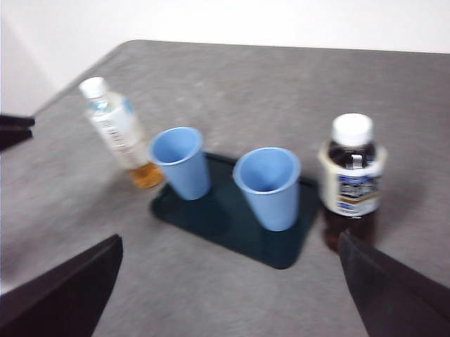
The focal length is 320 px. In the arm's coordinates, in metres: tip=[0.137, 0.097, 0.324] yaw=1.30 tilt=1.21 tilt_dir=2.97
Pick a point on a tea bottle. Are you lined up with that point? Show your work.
Tea bottle: at (351, 179)
Spot straight below the gripper: below the picture
Gap right in the picture ≈ 0.085 m
Gap up in the picture ≈ 0.152 m
Picture right, in the arm's axes = (cos(yaw), sin(yaw)) = (cos(1.30), sin(1.30)) = (0.267, 0.964)
Picture up, in the arm's axes = (-sin(yaw), cos(yaw)) = (-0.964, 0.267)
Move = gap right * picture right + gap up * picture up = 0.085 * (0.267, 0.964) + 0.152 * (-0.964, 0.267) = (-0.124, 0.123) m
Target = tip + move = (0.137, 0.097) + (-0.124, 0.123) = (0.013, 0.220) m
Distance to move = sqrt((-0.124)^2 + 0.123^2) = 0.175 m
Lined up (within 0.02 m)? 0.175 >= 0.02, so no
